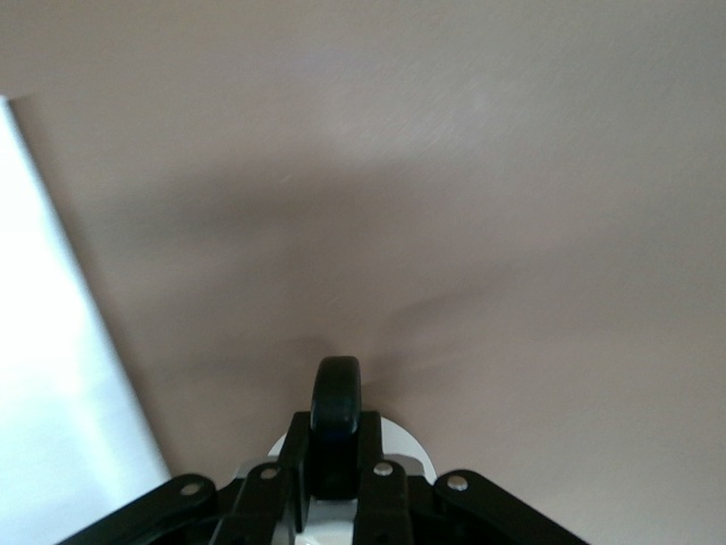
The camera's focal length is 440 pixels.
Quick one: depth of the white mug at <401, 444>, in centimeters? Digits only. 21.0
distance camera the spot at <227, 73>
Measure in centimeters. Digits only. 18.6
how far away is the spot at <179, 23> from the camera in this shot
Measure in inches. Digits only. 7.2
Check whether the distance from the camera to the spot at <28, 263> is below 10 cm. No
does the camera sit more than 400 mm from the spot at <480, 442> No
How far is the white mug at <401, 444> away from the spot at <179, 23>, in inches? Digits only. 8.3
